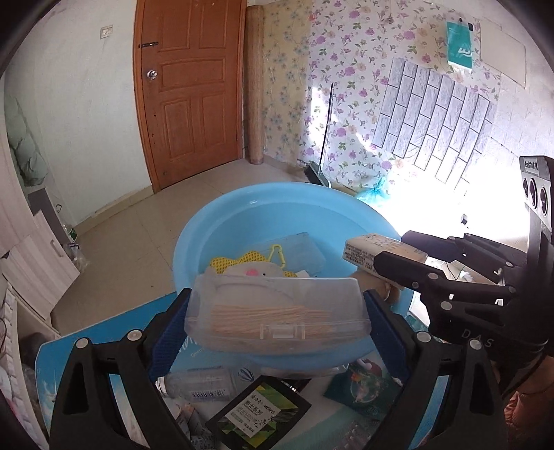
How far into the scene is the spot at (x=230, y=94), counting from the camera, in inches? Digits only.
56.2

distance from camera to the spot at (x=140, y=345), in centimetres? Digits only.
5.9

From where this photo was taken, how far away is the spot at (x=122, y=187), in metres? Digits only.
1.172

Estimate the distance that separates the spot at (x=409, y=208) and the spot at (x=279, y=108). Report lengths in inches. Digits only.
46.5

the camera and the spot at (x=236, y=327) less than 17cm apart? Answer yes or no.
yes

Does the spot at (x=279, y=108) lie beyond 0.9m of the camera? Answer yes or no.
yes

